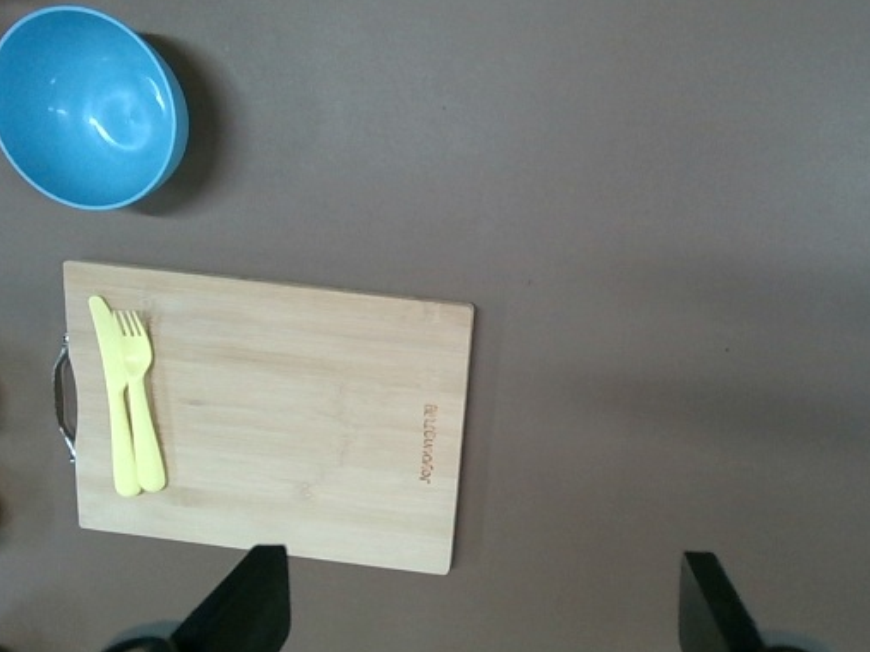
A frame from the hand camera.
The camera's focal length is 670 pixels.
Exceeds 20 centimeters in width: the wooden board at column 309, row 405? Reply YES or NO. YES.
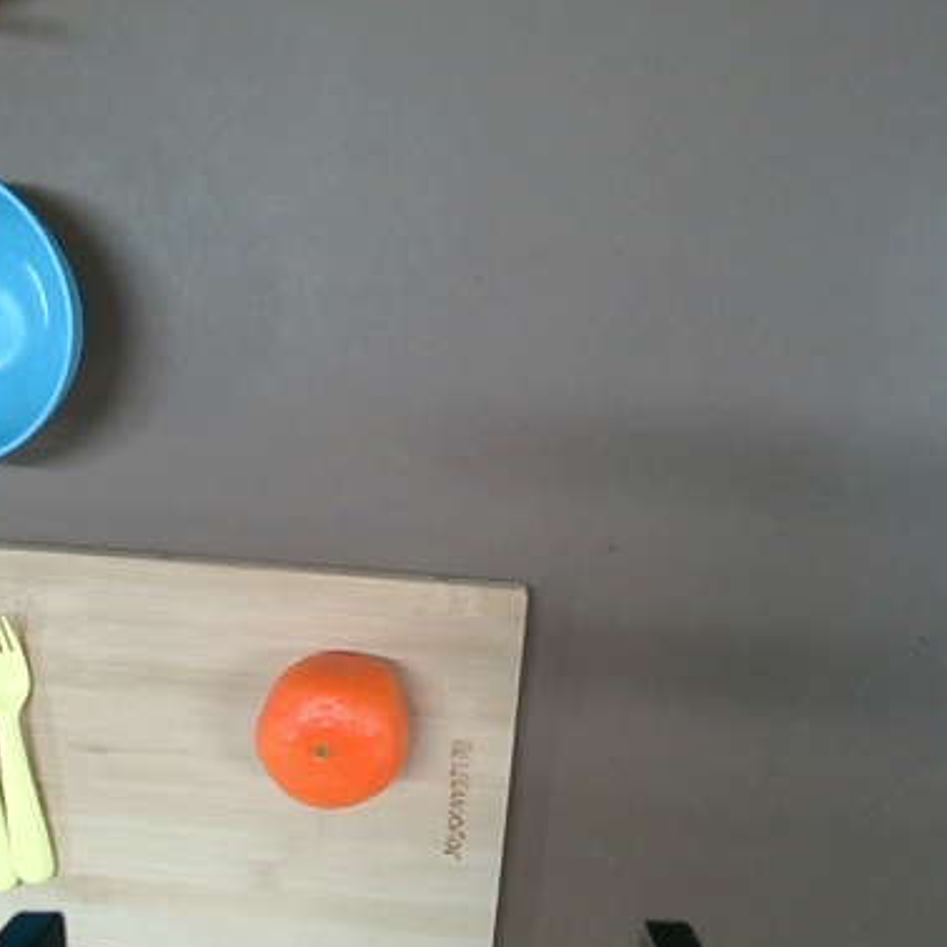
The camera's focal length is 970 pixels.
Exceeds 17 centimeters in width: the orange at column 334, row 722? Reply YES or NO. NO.
